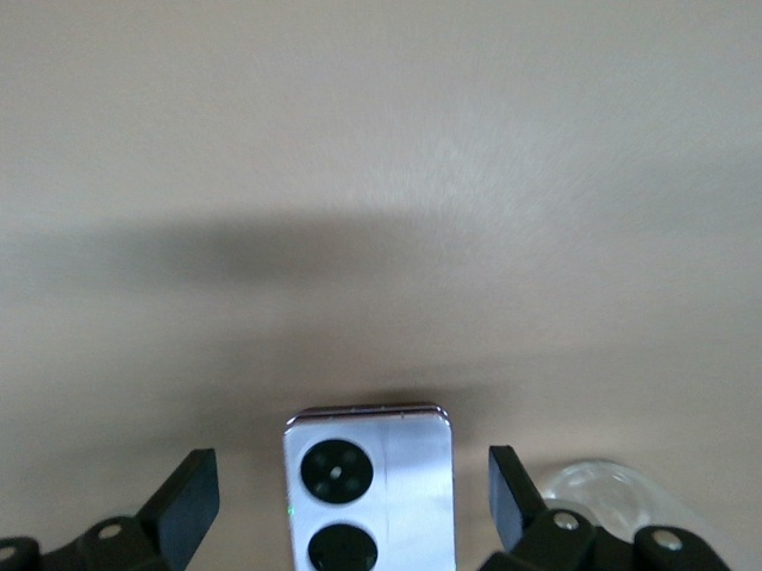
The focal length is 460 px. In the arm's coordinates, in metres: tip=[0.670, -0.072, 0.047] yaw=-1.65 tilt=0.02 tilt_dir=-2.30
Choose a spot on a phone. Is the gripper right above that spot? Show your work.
Phone: pixel (369, 469)
Going straight down, the gripper lands at: (357, 410)
Gap right in the picture ≈ 0.005 m
Gap up in the picture ≈ -0.026 m
Picture right, in the arm's axes = (cos(yaw), sin(yaw)) = (cos(-1.65), sin(-1.65)) = (-0.079, -0.997)
Picture up, in the arm's axes = (-sin(yaw), cos(yaw)) = (0.997, -0.079)
Move = gap right · picture right + gap up · picture up = 0.005 · (-0.079, -0.997) + (-0.026) · (0.997, -0.079) = (-0.026, -0.003) m
Target = tip + move = (0.670, -0.072) + (-0.026, -0.003) = (0.644, -0.075) m
Distance to move = √((-0.026)² + (-0.003)²) = 0.026 m
Lined up (within 0.02 m)? 0.026 ≥ 0.02, so no
